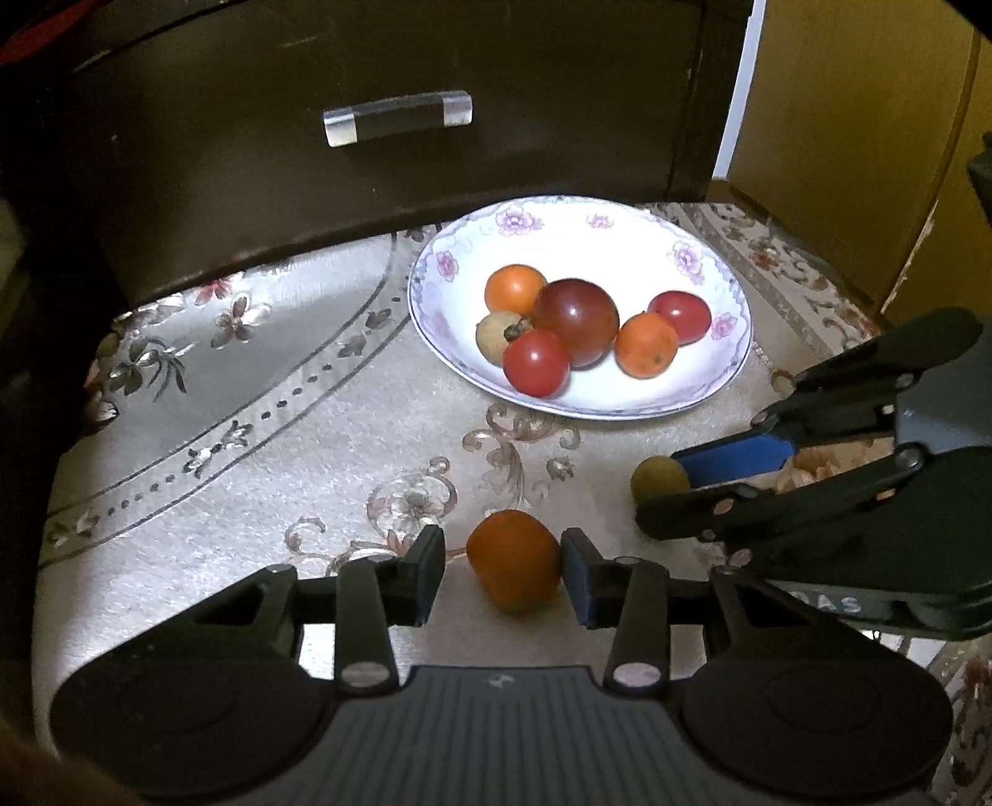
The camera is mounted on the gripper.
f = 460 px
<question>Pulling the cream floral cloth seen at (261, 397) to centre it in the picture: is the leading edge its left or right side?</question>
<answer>right</answer>
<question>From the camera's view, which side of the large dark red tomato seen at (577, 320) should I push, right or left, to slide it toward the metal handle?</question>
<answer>right</answer>
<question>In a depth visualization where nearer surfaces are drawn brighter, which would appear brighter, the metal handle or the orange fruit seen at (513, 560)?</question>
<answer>the orange fruit</answer>
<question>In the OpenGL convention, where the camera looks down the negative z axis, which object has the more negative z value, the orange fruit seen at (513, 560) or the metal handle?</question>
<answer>the metal handle</answer>
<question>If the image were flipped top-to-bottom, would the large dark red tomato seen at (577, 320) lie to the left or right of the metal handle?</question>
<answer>right</answer>
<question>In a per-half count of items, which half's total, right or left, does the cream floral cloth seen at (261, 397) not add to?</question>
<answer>right</answer>
